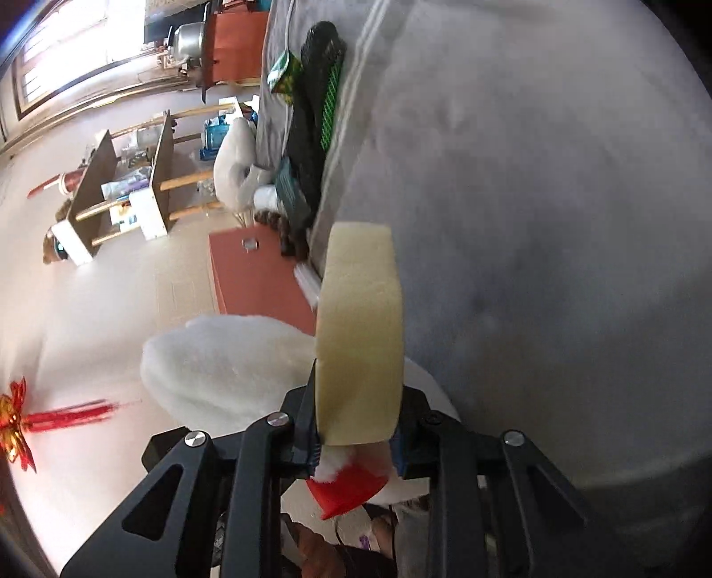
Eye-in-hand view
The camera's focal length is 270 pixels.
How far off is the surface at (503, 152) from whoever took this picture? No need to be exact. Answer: 9 cm
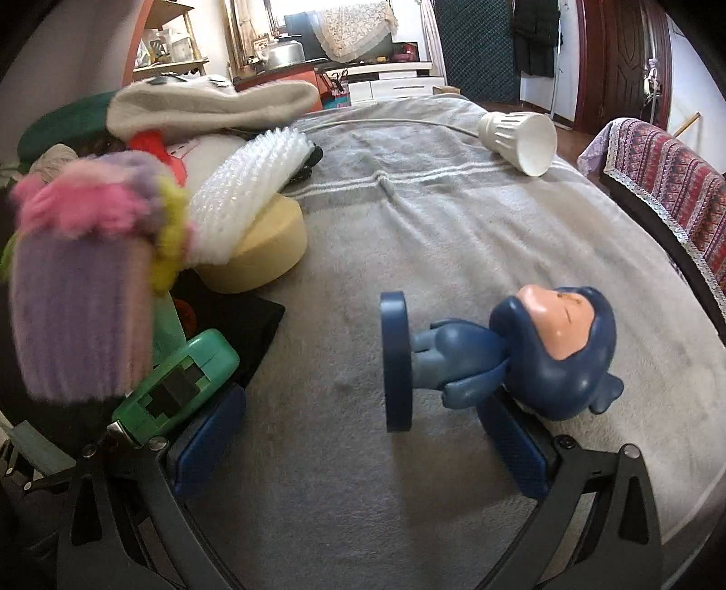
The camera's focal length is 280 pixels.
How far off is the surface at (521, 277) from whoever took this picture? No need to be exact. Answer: 12 cm
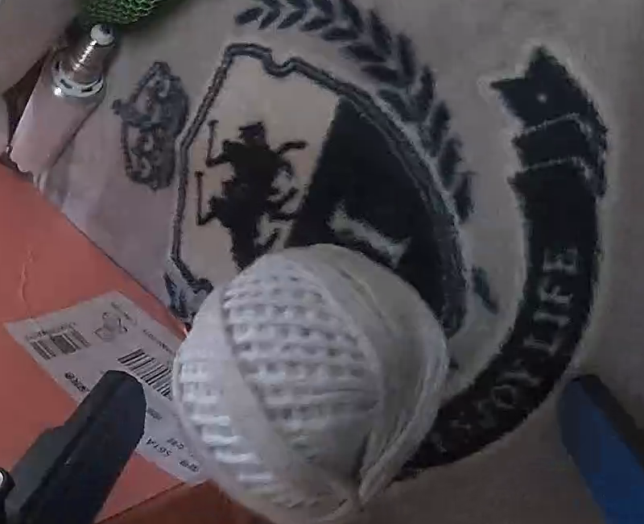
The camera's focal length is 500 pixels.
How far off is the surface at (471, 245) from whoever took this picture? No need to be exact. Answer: 10 cm
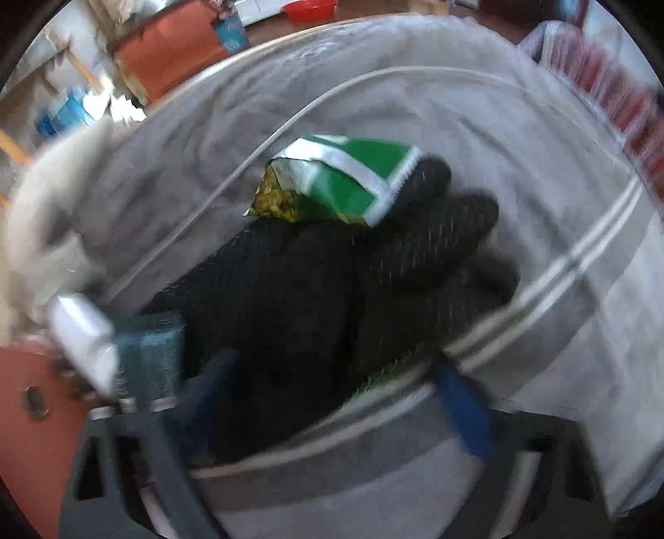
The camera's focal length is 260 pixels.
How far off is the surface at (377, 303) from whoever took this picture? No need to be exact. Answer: 9 cm
